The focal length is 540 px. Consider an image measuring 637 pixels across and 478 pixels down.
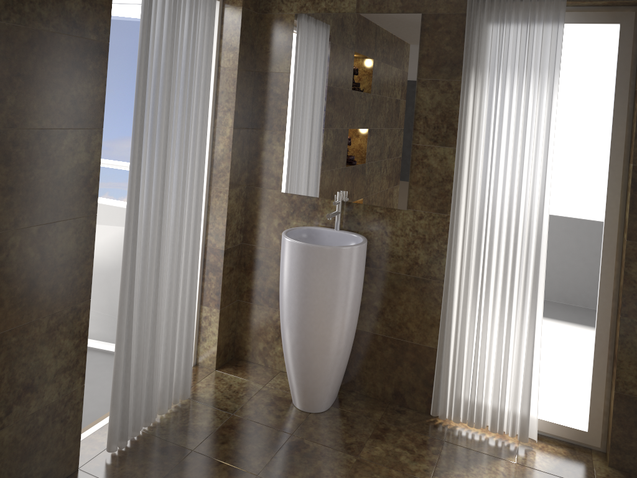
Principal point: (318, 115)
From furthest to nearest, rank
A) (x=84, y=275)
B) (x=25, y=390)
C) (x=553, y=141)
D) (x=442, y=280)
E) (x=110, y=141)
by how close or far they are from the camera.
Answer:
(x=110, y=141)
(x=442, y=280)
(x=553, y=141)
(x=84, y=275)
(x=25, y=390)

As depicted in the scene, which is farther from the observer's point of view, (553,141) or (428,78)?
(428,78)

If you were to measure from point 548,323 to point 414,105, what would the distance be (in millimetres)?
2684

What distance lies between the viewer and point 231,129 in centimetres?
316

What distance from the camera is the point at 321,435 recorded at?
261 centimetres

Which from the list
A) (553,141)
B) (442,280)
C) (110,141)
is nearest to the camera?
(553,141)

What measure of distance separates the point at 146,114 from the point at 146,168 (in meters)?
0.25

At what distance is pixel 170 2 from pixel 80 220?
1.04 metres

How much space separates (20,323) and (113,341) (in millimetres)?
1537

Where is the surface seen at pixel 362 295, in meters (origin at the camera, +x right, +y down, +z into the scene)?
(0.25, 1.02, 3.03)

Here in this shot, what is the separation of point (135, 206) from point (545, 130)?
77.4 inches

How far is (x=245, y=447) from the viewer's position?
248 centimetres

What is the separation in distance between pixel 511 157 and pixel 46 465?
242 centimetres

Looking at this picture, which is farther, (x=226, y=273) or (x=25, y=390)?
(x=226, y=273)

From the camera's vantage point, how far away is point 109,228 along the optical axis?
11.0 ft

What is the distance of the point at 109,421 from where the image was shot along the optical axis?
7.67ft

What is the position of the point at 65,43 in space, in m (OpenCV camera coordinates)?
(-0.96, -0.27, 2.03)

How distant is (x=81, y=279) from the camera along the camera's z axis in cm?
219

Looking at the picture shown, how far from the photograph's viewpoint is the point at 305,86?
3.19 meters

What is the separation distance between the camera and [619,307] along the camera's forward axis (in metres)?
2.56

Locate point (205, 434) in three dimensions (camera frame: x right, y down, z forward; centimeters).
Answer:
(-54, 151, 255)

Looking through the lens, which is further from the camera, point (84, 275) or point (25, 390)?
point (84, 275)

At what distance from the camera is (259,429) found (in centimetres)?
262
